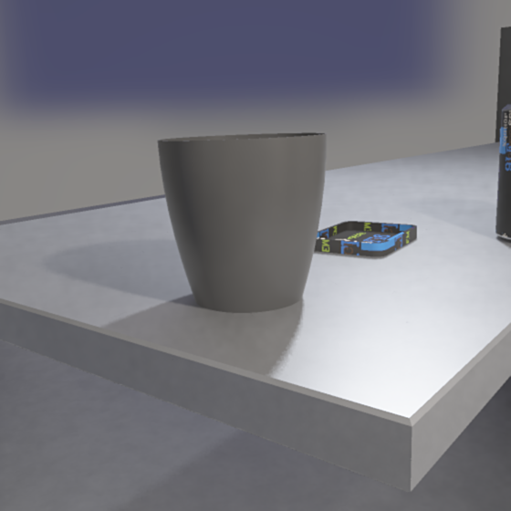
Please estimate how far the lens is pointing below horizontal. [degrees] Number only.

13

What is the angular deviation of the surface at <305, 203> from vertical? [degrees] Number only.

7

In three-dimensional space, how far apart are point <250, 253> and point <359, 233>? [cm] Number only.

24.0

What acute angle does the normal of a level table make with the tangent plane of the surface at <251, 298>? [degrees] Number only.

16

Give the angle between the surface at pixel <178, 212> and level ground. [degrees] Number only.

82

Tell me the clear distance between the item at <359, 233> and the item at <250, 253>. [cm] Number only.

9.0

